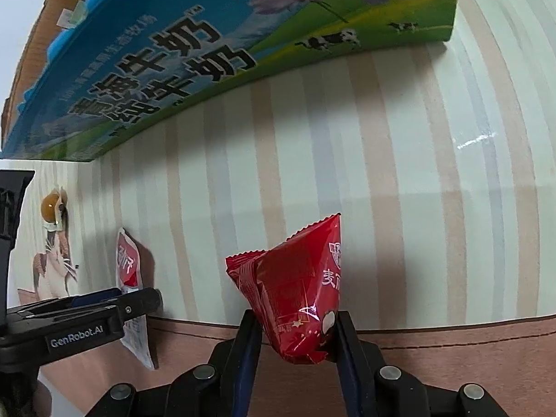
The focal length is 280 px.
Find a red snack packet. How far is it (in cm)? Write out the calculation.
Pixel: (291, 283)
Edges: (283, 243), (327, 354)
Size in the image = √((327 - 283)² + (354 - 243)²) = 119 px
Real size ≈ 4.7 cm
Distance = focal length · real size / size in the image = 280 · 4.7 / 119 = 11.1 cm
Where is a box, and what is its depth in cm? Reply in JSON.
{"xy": [192, 18], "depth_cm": 8.8}
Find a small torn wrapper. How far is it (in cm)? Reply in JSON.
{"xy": [128, 281], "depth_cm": 22.6}
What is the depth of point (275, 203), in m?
0.174
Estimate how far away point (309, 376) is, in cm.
18.2
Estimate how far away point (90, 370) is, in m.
0.310
